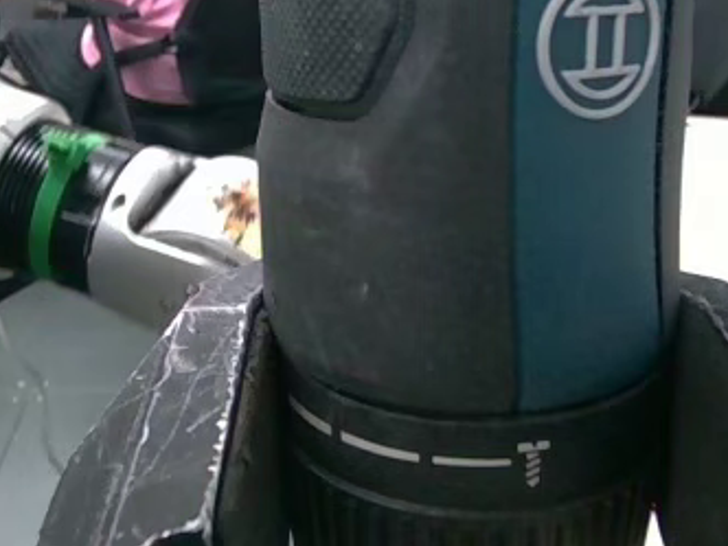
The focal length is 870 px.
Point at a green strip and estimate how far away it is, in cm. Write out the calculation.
Pixel: (71, 150)
Opposite edges: (28, 248), (75, 133)
Apparent span = √((75 − 28)² + (248 − 133)²) = 124 px
Actual span ≈ 4.0 cm
Depth = focal length × actual span / apparent span = 870 × 4.0 / 124 = 28.1 cm
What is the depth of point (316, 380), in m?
0.074
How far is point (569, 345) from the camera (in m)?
0.070
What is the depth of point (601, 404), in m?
0.073
